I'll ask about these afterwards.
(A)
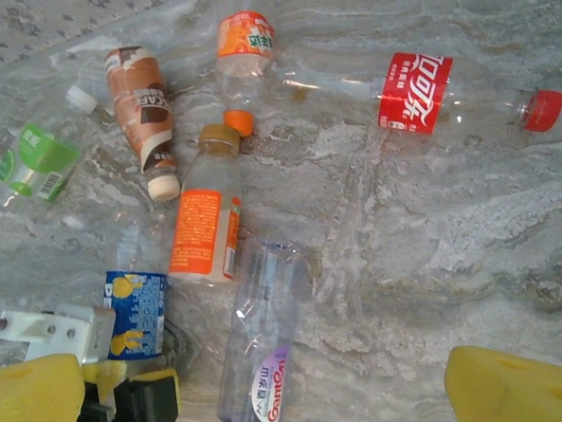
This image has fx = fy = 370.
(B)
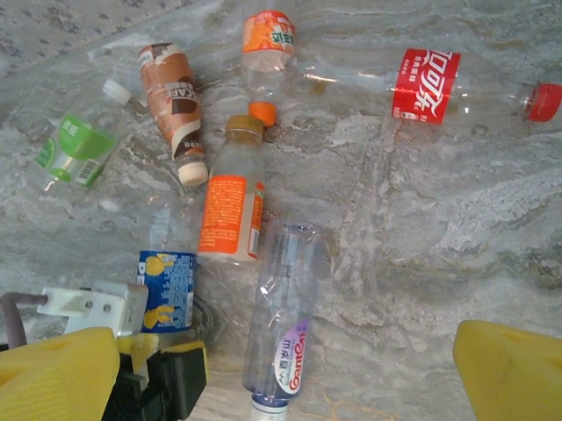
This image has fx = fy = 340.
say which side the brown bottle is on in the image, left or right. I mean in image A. Left.
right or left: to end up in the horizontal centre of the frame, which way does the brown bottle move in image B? Right.
